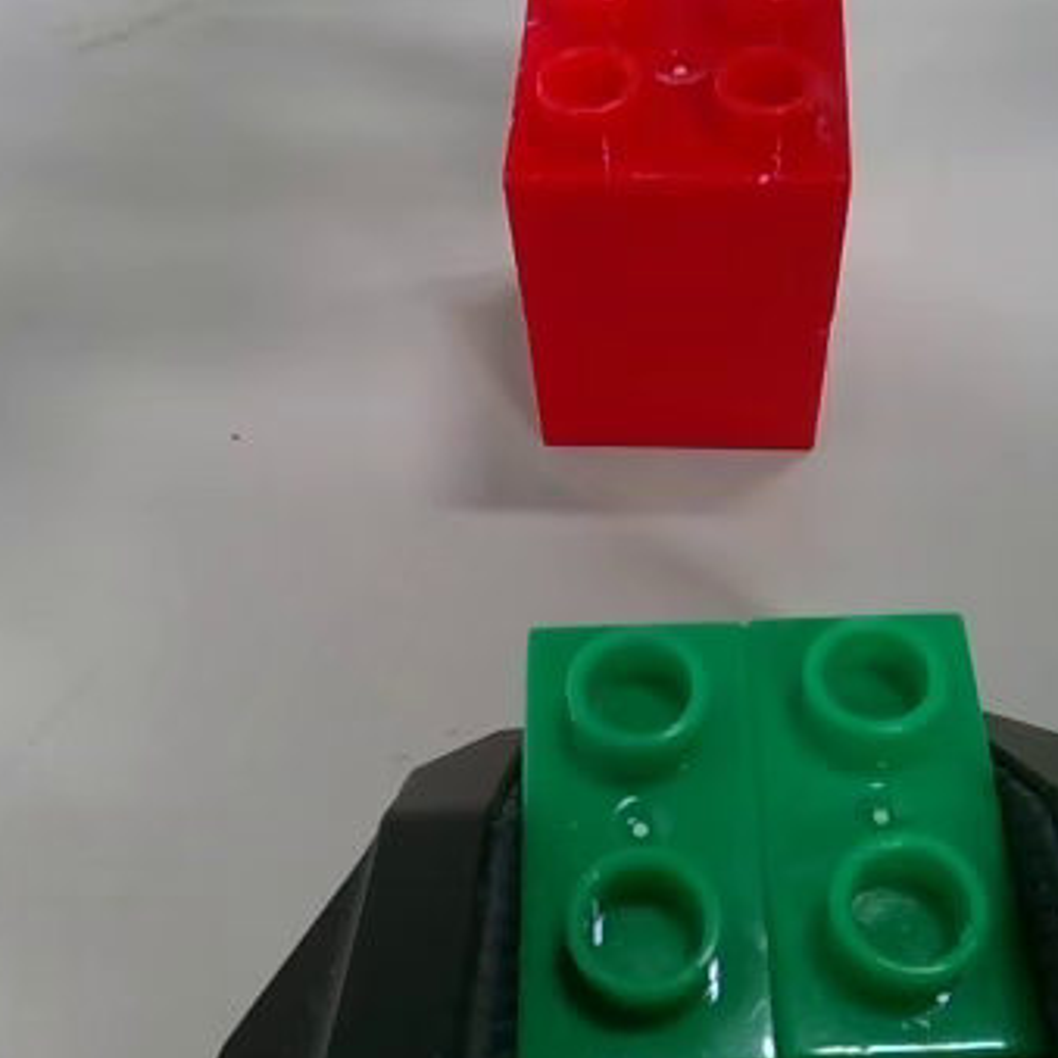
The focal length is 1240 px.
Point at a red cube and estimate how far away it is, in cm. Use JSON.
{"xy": [678, 132], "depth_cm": 11.2}
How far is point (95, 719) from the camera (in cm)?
12.4
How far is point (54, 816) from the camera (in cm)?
11.9
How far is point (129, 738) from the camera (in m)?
0.123
